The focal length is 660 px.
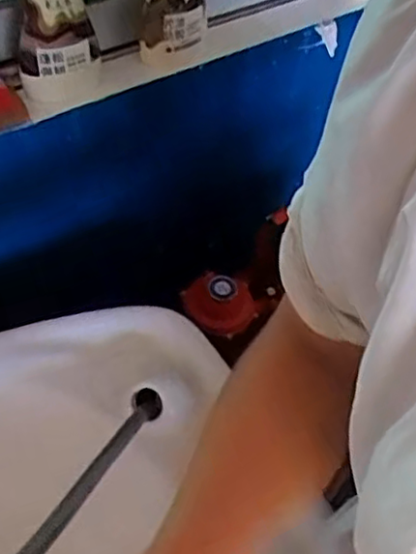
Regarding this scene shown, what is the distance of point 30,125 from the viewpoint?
0.590 meters

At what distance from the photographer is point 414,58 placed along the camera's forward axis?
215mm

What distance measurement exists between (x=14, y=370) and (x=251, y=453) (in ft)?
1.022

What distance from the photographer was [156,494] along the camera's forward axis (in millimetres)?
599

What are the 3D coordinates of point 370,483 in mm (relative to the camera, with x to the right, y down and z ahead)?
(71, 89, 300)

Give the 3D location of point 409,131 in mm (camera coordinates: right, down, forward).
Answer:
(71, -51, 229)

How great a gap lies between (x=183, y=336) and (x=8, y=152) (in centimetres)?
23.9

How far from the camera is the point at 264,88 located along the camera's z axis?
0.770 metres

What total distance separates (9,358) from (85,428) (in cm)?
9.4

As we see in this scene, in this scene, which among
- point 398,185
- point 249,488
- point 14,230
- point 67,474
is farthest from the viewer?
point 14,230

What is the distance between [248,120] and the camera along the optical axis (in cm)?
79.5

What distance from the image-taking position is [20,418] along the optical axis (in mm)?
598

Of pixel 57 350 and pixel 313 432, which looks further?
pixel 57 350

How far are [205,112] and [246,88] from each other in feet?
0.193

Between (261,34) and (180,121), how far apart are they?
148mm

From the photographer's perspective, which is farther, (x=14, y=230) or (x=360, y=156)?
(x=14, y=230)

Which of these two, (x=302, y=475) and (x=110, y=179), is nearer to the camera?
(x=302, y=475)

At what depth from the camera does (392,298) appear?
0.246m

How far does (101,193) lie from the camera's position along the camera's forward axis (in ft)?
2.376

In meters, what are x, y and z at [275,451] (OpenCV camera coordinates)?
(0.037, 0.095, 0.379)

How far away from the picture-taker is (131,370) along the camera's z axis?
0.635m

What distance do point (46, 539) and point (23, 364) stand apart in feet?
0.699

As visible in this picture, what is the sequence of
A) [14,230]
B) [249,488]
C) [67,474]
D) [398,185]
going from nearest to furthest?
[398,185] < [249,488] < [67,474] < [14,230]
